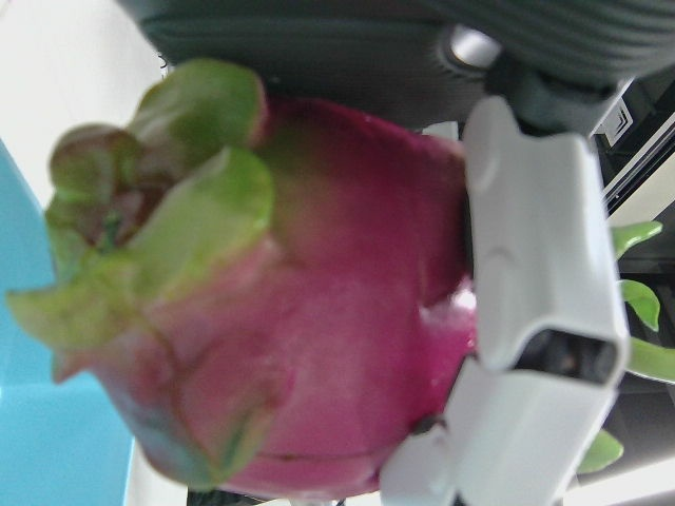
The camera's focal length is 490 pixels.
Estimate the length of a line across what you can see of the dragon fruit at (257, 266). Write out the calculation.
Physical size ≈ 7.7 cm
Edge pixels: (182, 481), (317, 99)
Size in the image = sqrt((317 - 182)^2 + (481 - 99)^2) = 405 px
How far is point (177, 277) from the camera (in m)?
0.079
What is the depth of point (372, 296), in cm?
8.5
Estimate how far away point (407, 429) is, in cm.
9.5
